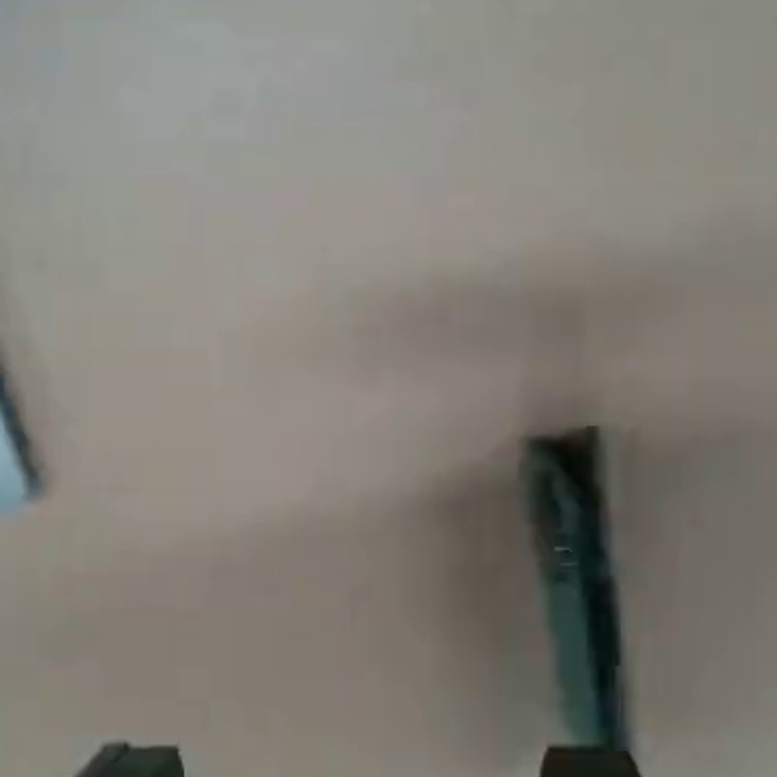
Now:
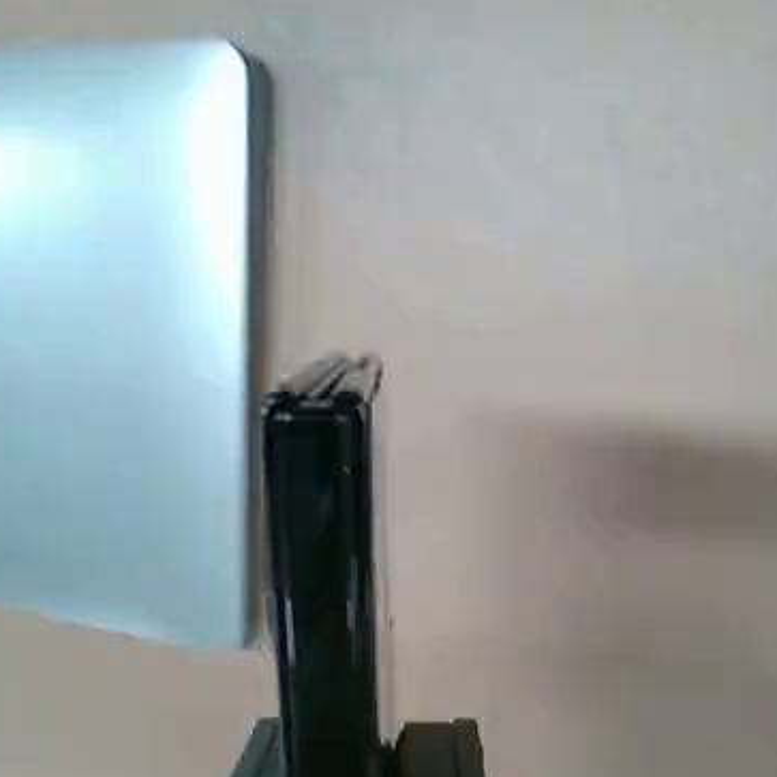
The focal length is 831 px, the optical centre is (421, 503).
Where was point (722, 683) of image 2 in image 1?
[406, 383]
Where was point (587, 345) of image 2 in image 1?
[213, 147]
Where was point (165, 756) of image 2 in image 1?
[6, 618]
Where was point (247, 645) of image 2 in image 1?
[36, 492]
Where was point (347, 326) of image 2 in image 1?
[15, 188]
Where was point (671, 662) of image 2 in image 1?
[365, 381]
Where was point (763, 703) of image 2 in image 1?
[438, 387]
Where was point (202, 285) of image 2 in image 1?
out of view
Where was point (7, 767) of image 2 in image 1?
out of view
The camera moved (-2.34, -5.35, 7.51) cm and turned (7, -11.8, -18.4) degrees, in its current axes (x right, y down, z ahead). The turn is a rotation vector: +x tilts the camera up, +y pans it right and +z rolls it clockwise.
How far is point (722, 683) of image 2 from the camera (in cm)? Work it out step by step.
Match in image 1: (406, 383)
Lens distortion: small
Corrected for the turn = (406, 383) rotated by (-7, 11.8, 18.4) degrees = (599, 512)
Shift in y = 512 - 683 = -171 px
Pixels from centre = 512 - 503 = 9 px
Depth = (focal length * move down - pixels from centre * move ahead) / shift = (831 * (-5.35) - 9 * 7.51) / (-171) = (-4445.85 - 67.59) / (-171) = -4513.44 / (-171) = 26.4 cm
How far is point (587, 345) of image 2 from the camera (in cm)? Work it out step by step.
Match in image 1: (213, 147)
Lens distortion: small
Corrected for the turn = (213, 147) rotated by (-7, 11.8, 18.4) degrees = (490, 248)
Shift in x = 490 - 587 = -97 px
Pixels from centre = 490 - 421 = 69 px
Depth = (focal length * move right - pixels from centre * move ahead) / shift = (831 * (-2.34) - 69 * 7.51) / (-97) = (-1944.54 - 518.19) / (-97) = -2462.73 / (-97) = 25.4 cm
